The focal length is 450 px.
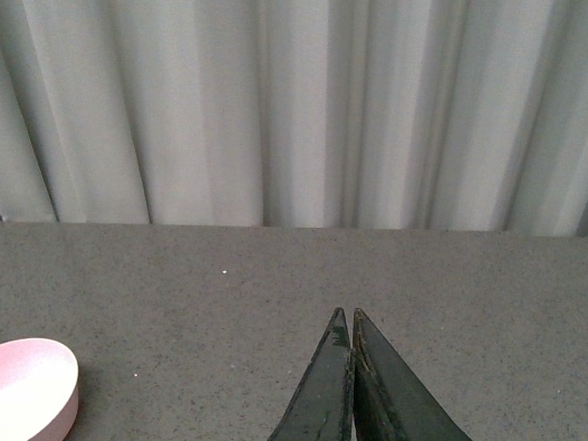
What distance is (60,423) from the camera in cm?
35.8

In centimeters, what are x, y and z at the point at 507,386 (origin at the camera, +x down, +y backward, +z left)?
(16.2, -42.7, -20.8)

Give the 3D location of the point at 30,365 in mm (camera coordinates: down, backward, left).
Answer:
(135, -413, 244)

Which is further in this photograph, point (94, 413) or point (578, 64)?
point (578, 64)

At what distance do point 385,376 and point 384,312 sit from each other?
45.6 centimetres

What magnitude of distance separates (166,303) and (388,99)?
38.8 cm

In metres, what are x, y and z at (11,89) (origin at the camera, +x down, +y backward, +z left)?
(-0.172, -0.583, 0.371)

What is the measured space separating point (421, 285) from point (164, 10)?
1.494ft

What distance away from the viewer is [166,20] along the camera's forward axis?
0.526 meters

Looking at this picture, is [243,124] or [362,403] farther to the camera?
[243,124]

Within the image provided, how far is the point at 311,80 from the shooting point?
56.6cm

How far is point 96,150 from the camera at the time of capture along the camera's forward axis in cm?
60.9

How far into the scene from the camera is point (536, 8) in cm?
51.0

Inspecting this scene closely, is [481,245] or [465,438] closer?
[465,438]

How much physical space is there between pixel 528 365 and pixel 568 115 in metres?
0.359

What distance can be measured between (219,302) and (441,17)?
0.435 metres

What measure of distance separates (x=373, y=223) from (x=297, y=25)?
320 millimetres

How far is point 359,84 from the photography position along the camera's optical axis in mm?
611

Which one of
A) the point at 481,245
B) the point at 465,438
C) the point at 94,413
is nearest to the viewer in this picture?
the point at 465,438

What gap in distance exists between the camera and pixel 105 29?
53.5 cm

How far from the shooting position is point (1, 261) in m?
0.602

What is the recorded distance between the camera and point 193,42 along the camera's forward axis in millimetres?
532

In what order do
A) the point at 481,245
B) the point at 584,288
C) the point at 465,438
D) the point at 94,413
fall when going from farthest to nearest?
the point at 481,245 → the point at 584,288 → the point at 94,413 → the point at 465,438
